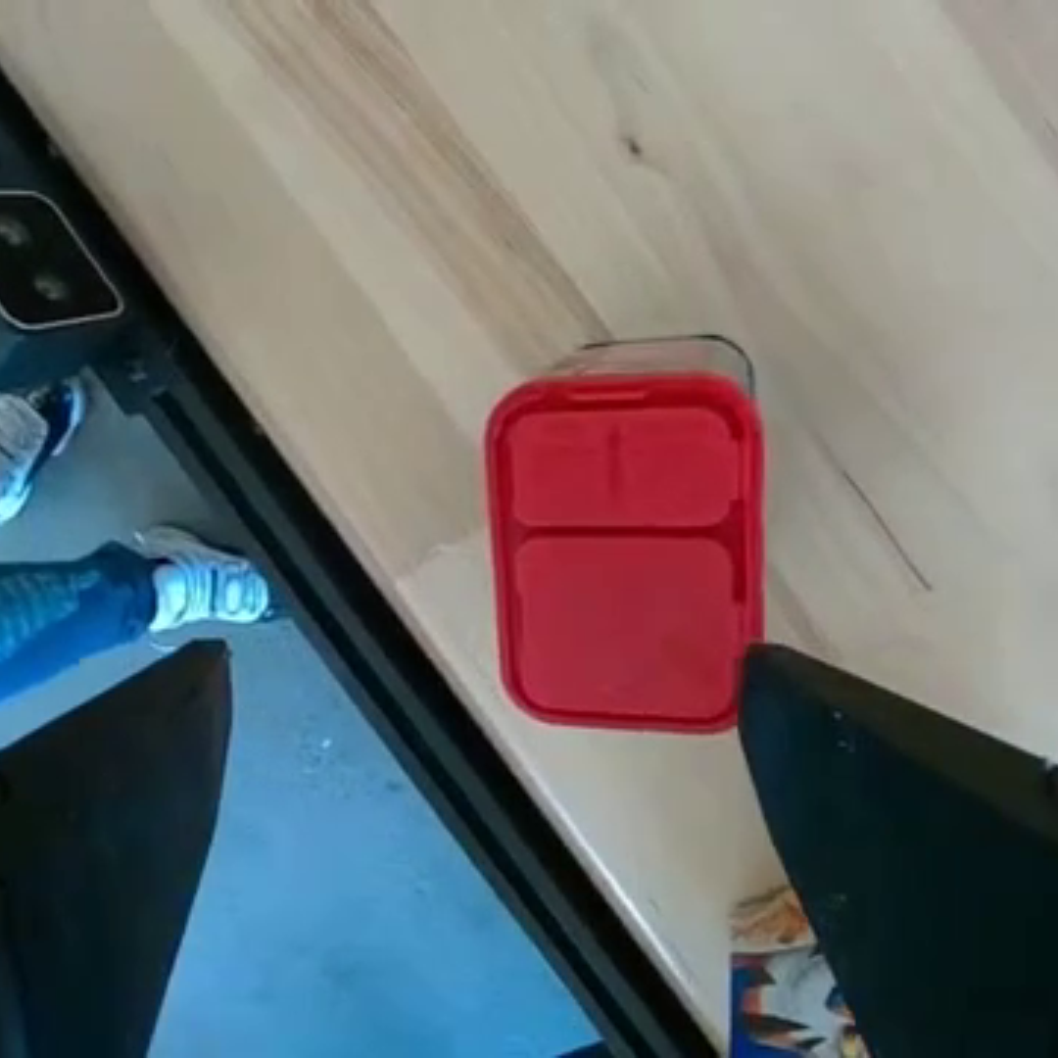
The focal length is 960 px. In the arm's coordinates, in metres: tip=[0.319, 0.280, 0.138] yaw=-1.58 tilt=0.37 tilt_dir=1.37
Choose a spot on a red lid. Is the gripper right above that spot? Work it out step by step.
Red lid: pixel (621, 451)
Where the gripper would land: (598, 526)
Offset right in the image ≈ 0.003 m
Offset up in the image ≈ 0.013 m
Image right, in the arm's axes = (cos(yaw), sin(yaw)) = (cos(-1.58), sin(-1.58)) = (-0.009, -1.000)
Image up, in the arm's axes = (-sin(yaw), cos(yaw)) = (1.000, -0.009)
Move = offset right × image right + offset up × image up = 0.003 × (-0.009, -1.000) + 0.013 × (1.000, -0.009) = (0.013, -0.003) m
Goal = tip + move = (0.319, 0.280) + (0.013, -0.003) = (0.332, 0.277) m
Length of the move = √(0.013² + (-0.003)²) = 0.013 m
Lined up (within 0.02 m)? 0.013 < 0.02, so yes
